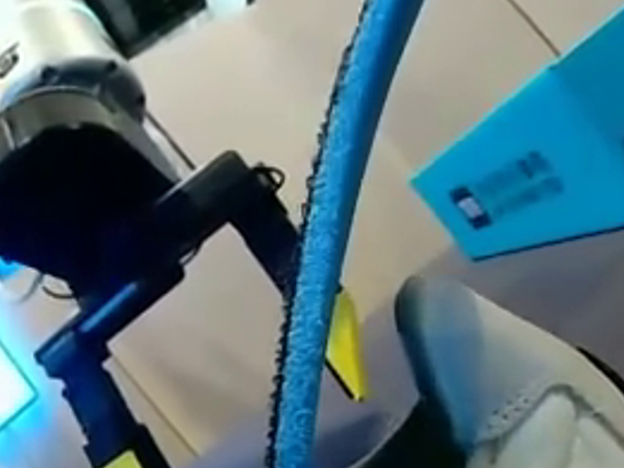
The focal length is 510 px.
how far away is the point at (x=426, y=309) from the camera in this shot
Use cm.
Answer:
10.4 centimeters
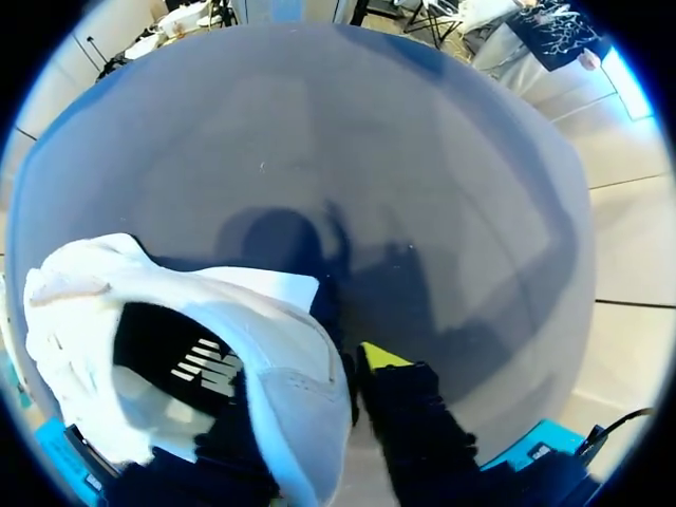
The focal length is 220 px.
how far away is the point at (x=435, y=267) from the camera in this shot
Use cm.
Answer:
16.3 centimeters
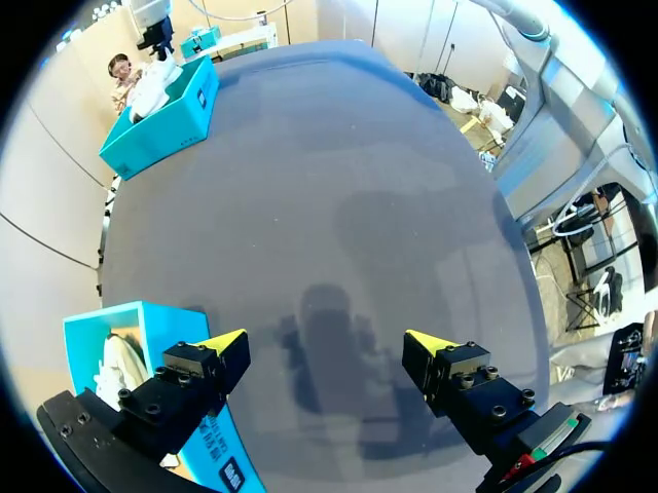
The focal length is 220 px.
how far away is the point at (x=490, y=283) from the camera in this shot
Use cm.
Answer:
30.9 centimeters
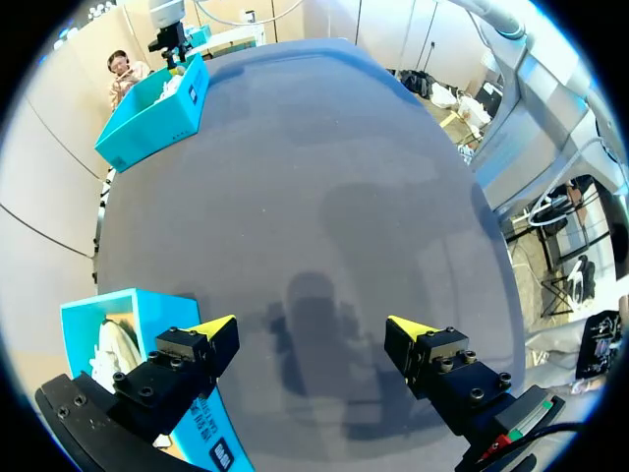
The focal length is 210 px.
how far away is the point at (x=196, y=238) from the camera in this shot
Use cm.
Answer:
33.2 centimeters
